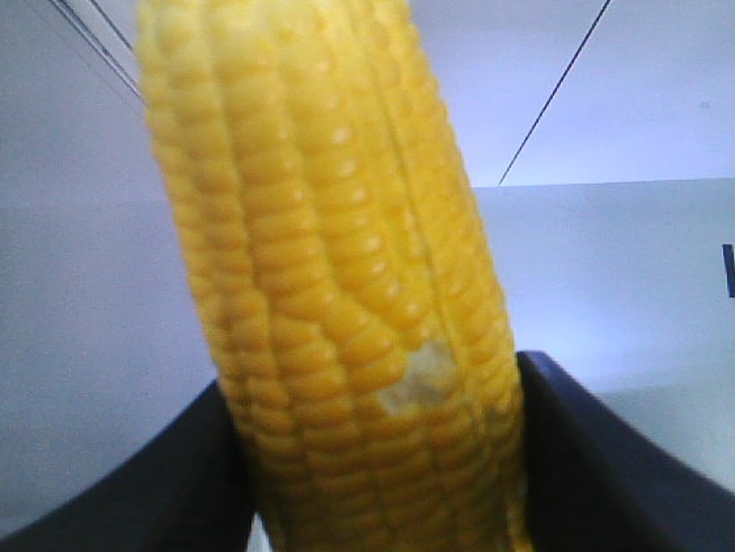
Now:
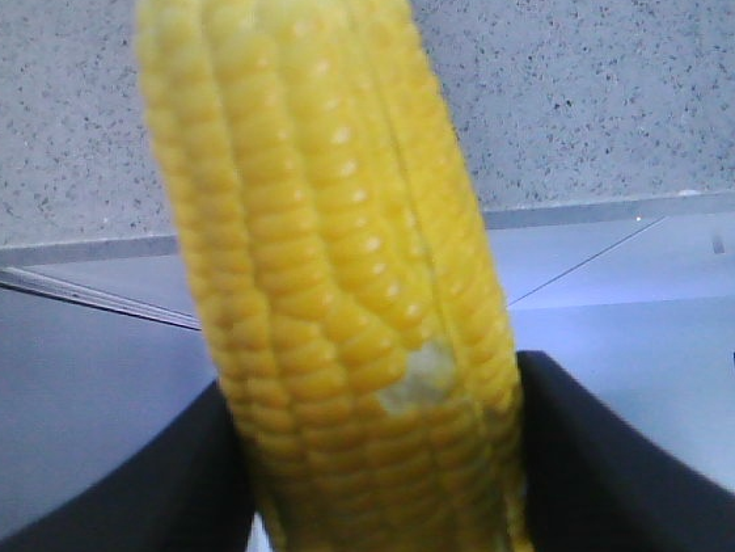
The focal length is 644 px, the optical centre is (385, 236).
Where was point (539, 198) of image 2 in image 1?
out of view
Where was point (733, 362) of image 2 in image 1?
[721, 254]
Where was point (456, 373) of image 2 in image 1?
moved
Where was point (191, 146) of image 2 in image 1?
moved
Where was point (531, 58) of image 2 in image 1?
out of view
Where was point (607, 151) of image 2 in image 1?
out of view
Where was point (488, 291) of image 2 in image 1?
moved
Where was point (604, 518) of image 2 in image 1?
on the gripper
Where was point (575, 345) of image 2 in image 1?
[570, 233]
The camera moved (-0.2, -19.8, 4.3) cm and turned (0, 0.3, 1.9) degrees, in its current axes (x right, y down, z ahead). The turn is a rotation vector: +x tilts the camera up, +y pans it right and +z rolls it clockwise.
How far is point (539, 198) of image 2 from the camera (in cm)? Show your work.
Same point in image 1: out of view, so can't triangulate
Depth: about 29.1 cm
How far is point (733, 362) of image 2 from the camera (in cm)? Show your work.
Same point in image 1: (721, 254)
Lens distortion: small
Without the rotation = (721, 254) rotated by (0, -0.3, -1.9) degrees = (717, 243)
Parallax in y = 243 - 362 = -119 px
Pixels from centre = 243 - 236 = 7 px
Depth = (focal length * move down - pixels from centre * move ahead) / parallax = (644 * (-19.8) - 7 * 4.3) / (-119) = (-12751.2 - 30.1) / (-119) = -12781.3 / (-119) = 107.4 cm
